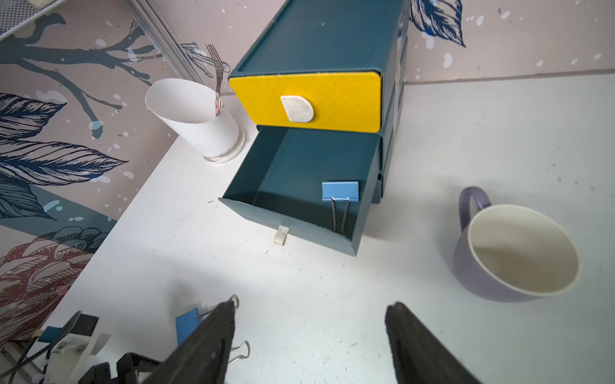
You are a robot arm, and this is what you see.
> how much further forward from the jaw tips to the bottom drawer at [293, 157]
About 28.3 centimeters
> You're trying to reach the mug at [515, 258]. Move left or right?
Right
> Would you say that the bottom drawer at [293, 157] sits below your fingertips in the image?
No
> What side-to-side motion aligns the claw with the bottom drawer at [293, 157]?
2.7 centimeters to the left
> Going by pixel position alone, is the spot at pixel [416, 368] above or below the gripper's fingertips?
Below
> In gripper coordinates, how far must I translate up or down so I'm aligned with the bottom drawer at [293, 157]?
2.8 centimeters down
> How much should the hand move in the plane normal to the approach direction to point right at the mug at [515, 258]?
24.2 centimeters to the right / 9.1 centimeters down
